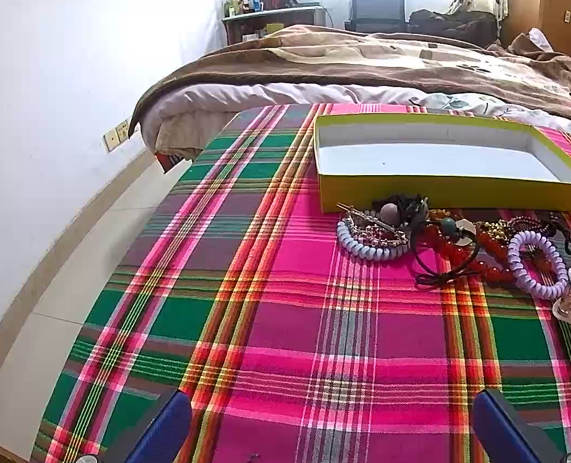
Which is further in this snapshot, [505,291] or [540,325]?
[505,291]

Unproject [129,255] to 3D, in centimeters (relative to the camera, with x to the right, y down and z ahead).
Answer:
(-13.2, 1.6, 26.4)

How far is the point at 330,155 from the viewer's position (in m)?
0.35

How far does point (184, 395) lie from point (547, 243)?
9.69 inches

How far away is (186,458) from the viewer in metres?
0.13

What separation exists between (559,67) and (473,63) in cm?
63.3

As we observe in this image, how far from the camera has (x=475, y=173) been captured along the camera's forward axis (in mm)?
299

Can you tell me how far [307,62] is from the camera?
970 millimetres

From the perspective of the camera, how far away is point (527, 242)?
0.19 m

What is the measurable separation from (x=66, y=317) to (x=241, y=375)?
1.08 meters

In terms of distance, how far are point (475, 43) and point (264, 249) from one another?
8.622 ft

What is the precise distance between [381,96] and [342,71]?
0.20 meters

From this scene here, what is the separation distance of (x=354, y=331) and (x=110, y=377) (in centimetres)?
15.1

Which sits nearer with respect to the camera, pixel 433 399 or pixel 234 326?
pixel 433 399

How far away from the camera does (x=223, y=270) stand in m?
0.23

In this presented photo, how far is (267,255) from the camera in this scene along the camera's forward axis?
9.37 inches

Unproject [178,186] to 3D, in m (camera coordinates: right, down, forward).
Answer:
(-0.113, -0.050, 0.343)

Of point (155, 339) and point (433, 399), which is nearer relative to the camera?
point (433, 399)

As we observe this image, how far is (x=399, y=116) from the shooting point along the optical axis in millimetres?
360

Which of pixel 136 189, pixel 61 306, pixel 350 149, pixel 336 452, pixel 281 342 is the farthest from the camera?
pixel 136 189

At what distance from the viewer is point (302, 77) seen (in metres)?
0.81

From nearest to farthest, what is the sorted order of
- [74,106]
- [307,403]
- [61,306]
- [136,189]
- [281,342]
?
1. [307,403]
2. [281,342]
3. [61,306]
4. [74,106]
5. [136,189]

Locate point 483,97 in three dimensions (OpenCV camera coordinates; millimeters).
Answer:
(464, -357, 685)
